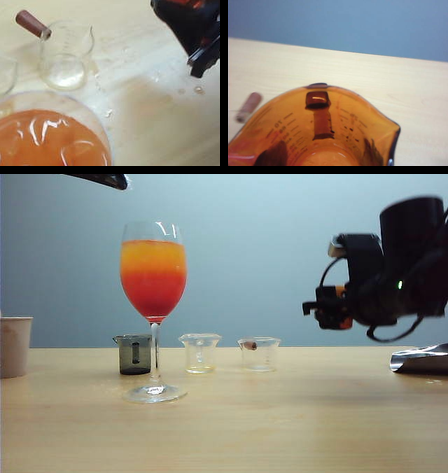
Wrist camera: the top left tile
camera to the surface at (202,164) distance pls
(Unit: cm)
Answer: 39.9
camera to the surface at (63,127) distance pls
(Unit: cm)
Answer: 19.0
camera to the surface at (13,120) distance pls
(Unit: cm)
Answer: 18.6
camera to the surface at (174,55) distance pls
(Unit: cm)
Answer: 49.4
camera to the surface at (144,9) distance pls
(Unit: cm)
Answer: 54.3
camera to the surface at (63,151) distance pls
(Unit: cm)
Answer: 18.2
